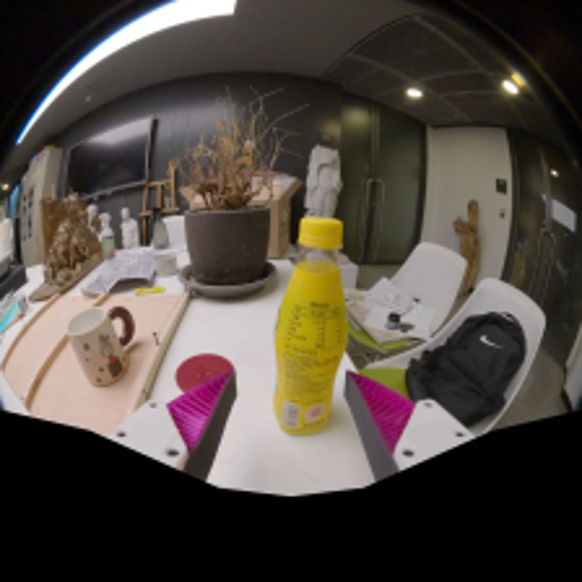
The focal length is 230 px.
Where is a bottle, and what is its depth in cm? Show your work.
Position in the image: (313, 323)
Endpoints: (276, 325), (346, 328)
Span in the image = √((346 − 276)² + (328 − 325)²) = 70 px
Real span ≈ 5.4 cm
Depth = focal length × real span ÷ span in the image = 230 × 5.4 ÷ 70 = 17.7 cm
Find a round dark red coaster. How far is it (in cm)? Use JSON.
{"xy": [196, 370], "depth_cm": 30.4}
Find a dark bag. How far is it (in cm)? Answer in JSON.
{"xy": [468, 375], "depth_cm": 45.9}
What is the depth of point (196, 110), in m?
1.845
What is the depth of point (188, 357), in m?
0.331
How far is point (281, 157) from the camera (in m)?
2.419
